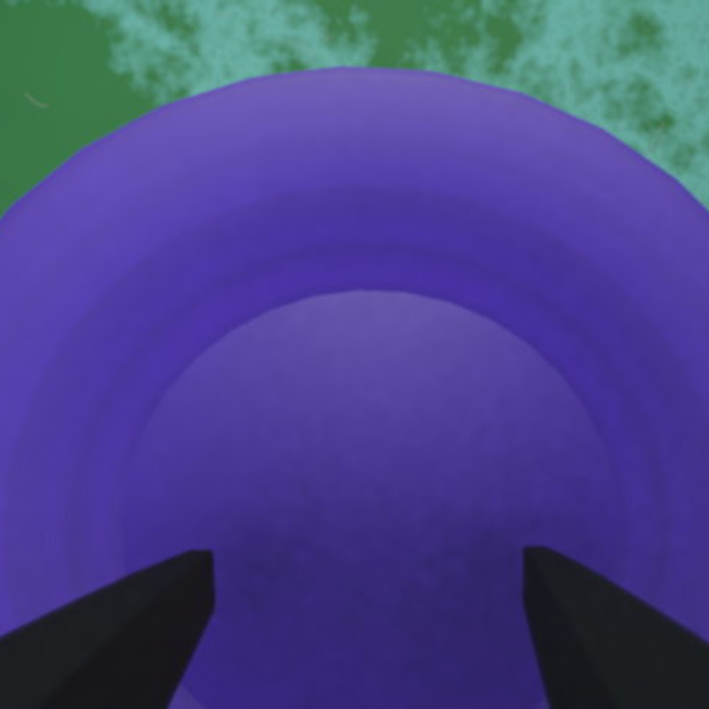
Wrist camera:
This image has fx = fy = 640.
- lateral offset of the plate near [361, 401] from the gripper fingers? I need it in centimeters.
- left 0.5 cm
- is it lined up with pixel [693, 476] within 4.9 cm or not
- no
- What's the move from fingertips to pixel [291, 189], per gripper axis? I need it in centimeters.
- left 2.1 cm, up 7.9 cm, forward 3.8 cm
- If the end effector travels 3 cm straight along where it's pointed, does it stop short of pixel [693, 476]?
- yes
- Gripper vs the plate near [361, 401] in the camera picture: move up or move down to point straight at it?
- up
